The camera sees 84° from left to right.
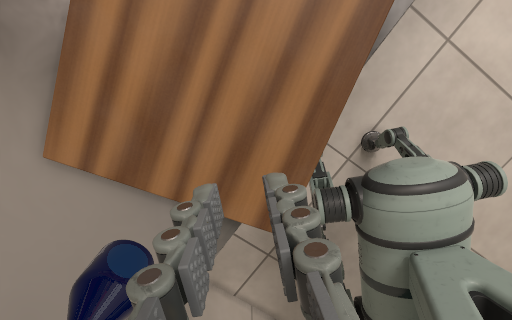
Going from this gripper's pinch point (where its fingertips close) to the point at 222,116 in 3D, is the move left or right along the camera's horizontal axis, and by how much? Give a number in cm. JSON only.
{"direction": "left", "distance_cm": 2.5}

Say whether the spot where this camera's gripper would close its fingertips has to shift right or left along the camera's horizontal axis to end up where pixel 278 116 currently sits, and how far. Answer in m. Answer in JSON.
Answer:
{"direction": "right", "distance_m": 0.029}

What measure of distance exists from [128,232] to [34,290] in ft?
0.488

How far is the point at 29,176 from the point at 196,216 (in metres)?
0.278

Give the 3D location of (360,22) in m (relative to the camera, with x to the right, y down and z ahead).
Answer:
(0.092, -0.121, 0.252)

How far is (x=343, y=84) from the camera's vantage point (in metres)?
0.267

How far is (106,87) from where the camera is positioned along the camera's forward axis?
0.263 m

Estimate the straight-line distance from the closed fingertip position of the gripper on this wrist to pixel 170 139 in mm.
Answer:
160

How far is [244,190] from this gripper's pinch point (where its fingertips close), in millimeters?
150

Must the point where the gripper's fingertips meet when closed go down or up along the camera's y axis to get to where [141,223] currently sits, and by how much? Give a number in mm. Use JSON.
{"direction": "down", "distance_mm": 46}

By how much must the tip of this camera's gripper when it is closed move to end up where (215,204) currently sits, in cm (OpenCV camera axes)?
(-1.4, -0.4, 0.2)

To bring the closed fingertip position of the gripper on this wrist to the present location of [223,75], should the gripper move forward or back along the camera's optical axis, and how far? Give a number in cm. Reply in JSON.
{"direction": "forward", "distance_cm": 11.5}

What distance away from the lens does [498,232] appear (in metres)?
1.389

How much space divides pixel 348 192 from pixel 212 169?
493 mm

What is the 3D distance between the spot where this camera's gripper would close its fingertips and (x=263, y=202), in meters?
0.156

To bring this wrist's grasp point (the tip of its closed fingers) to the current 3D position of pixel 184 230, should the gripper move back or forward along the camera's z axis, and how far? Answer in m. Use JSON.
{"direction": "back", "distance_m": 0.032}

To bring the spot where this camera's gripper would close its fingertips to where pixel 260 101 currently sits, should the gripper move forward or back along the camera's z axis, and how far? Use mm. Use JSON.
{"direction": "forward", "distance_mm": 123}

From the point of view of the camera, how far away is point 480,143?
1252 millimetres

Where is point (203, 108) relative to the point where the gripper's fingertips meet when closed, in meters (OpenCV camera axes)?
(-0.043, -0.076, 0.124)

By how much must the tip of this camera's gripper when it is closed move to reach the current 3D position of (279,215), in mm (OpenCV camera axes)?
(17, -4, -30)
